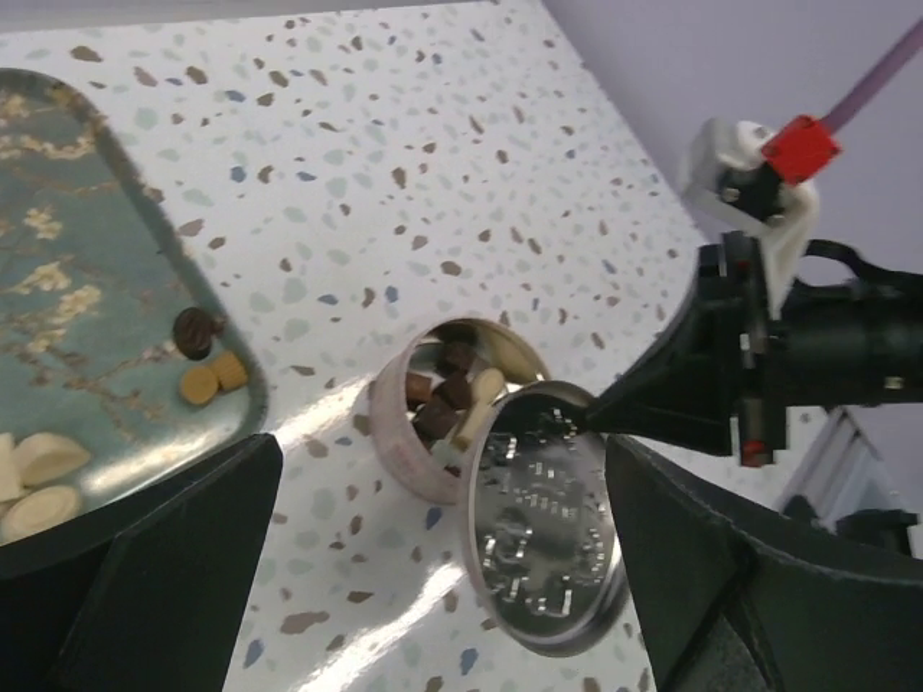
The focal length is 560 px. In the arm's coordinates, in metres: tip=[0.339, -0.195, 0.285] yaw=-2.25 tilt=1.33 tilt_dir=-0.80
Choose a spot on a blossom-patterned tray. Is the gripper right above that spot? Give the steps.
Blossom-patterned tray: at (97, 277)
Where the gripper would land: (260, 550)
Offset right in the image ≈ -0.132 m
Offset up in the image ≈ 0.163 m
Image right, in the arm's axes = (cos(yaw), sin(yaw)) = (cos(-2.25), sin(-2.25)) = (-0.628, -0.778)
Image up, in the arm's axes = (-sin(yaw), cos(yaw)) = (0.778, -0.628)
Move = offset right × image right + offset up × image up = -0.132 × (-0.628, -0.778) + 0.163 × (0.778, -0.628) = (0.210, 0.000) m
Goal = tip + move = (0.339, -0.195) + (0.210, 0.000) = (0.549, -0.195) m
Distance to move = √(0.210² + 0.000²) = 0.210 m
Lined up (within 0.02 m)? 0.210 ≥ 0.02, so no
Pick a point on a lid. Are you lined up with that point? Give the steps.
Lid: at (542, 555)
Where the gripper would land: (260, 550)
Offset right in the image ≈ 0.118 m
Offset up in the image ≈ -0.011 m
Image right, in the arm's axes = (cos(yaw), sin(yaw)) = (cos(-2.25), sin(-2.25)) = (-0.628, -0.778)
Image up, in the arm's axes = (-sin(yaw), cos(yaw)) = (0.778, -0.628)
Move = offset right × image right + offset up × image up = 0.118 × (-0.628, -0.778) + (-0.011) × (0.778, -0.628) = (-0.083, -0.085) m
Goal = tip + move = (0.339, -0.195) + (-0.083, -0.085) = (0.256, -0.280) m
Distance to move = √((-0.083)² + (-0.085)²) = 0.119 m
Lined up (within 0.02 m)? 0.119 ≥ 0.02, so no
